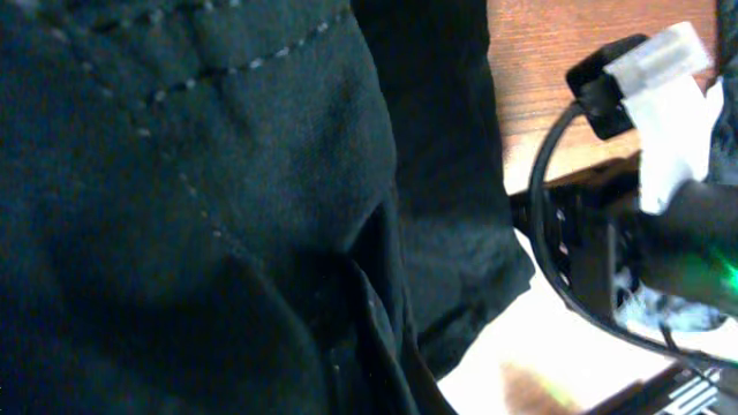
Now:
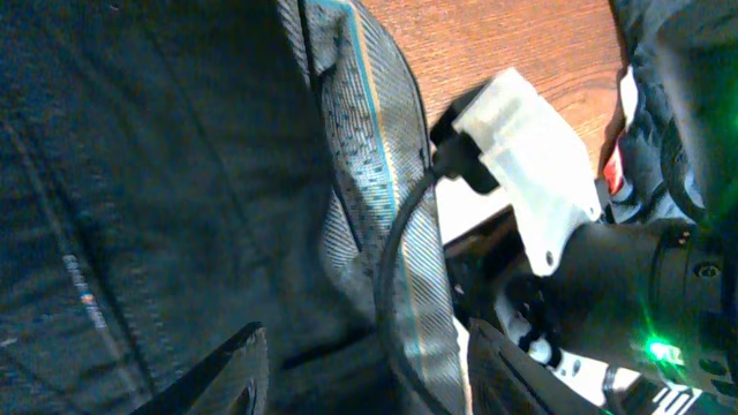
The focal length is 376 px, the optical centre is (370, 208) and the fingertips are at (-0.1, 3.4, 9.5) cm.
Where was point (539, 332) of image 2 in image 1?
[628, 261]
